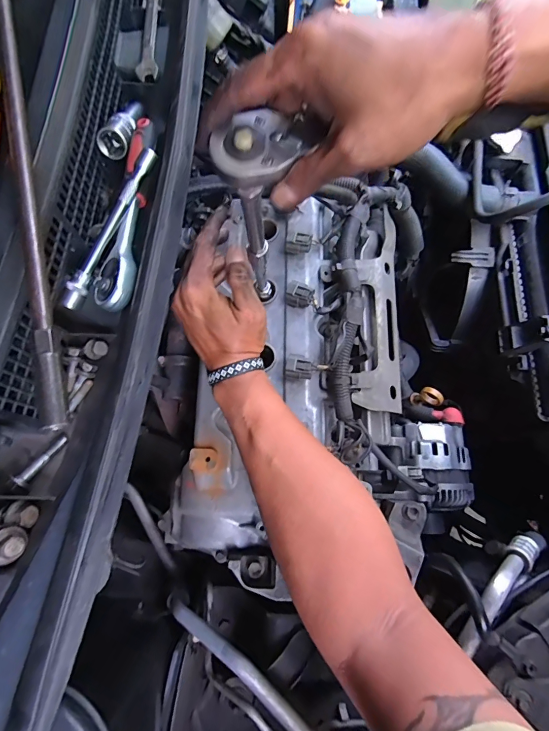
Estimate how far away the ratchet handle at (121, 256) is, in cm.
26.4
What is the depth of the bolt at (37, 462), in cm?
24.5
